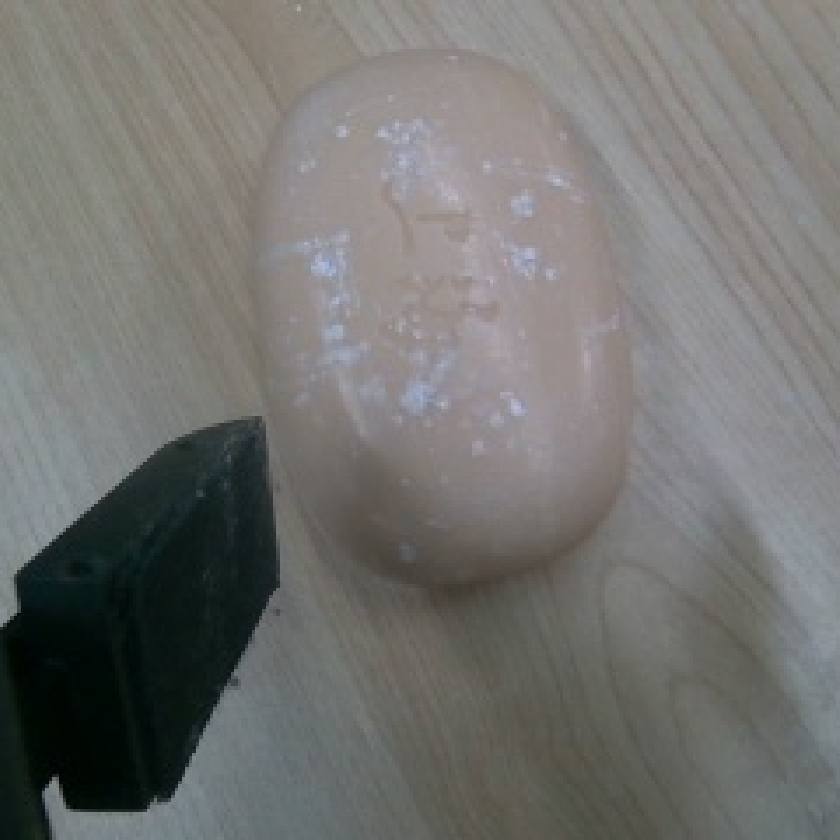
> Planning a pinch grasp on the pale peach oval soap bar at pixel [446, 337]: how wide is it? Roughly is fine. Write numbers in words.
five centimetres
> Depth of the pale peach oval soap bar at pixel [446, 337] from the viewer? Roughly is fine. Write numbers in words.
eleven centimetres
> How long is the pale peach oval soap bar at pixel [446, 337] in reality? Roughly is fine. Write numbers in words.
nine centimetres
